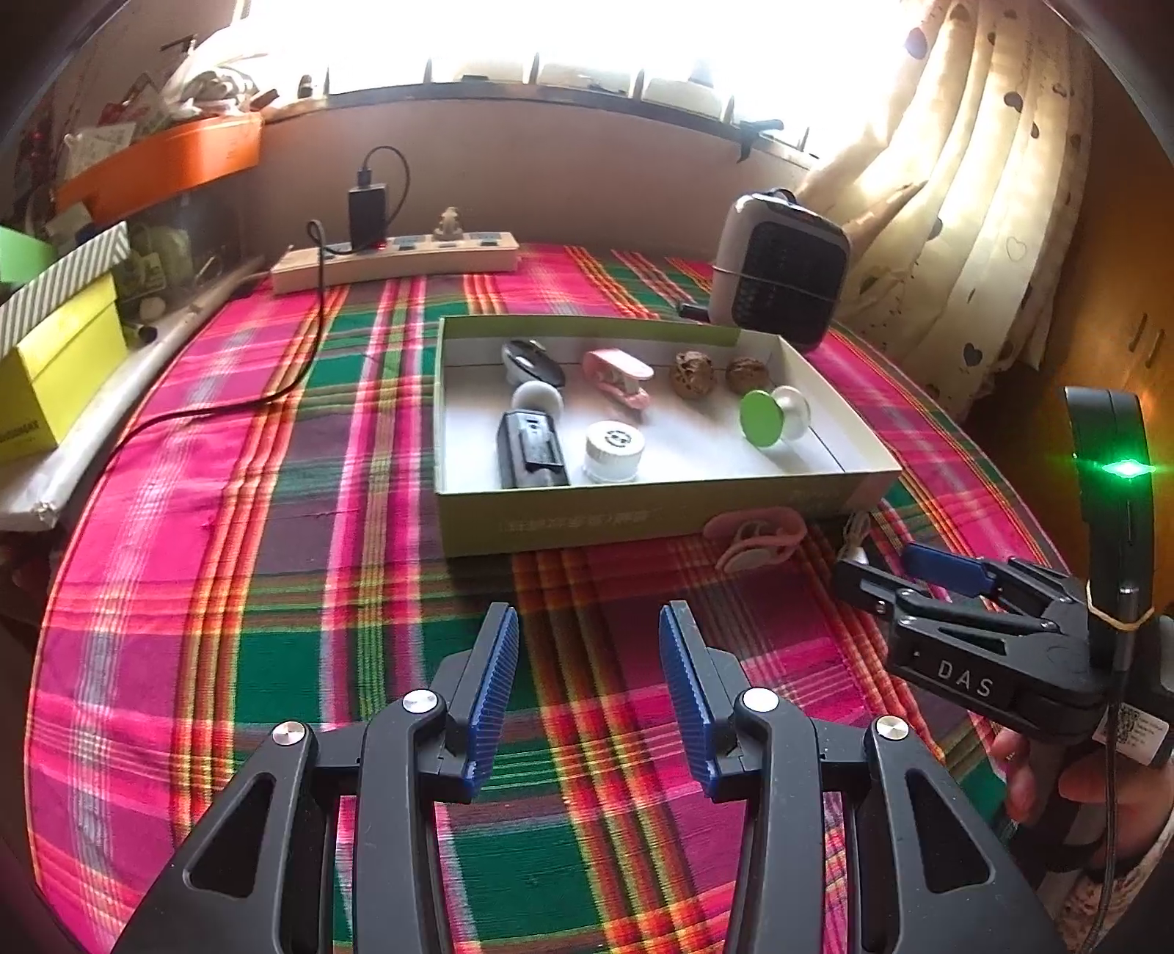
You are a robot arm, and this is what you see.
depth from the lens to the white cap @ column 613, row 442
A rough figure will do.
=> 20 centimetres
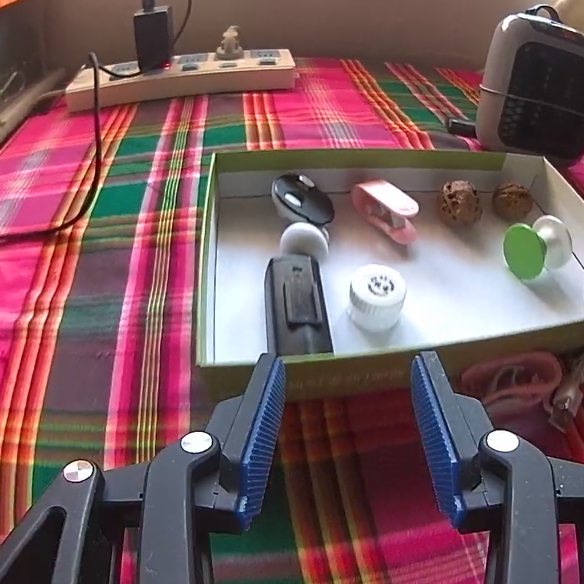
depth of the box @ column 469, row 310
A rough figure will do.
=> 21 centimetres
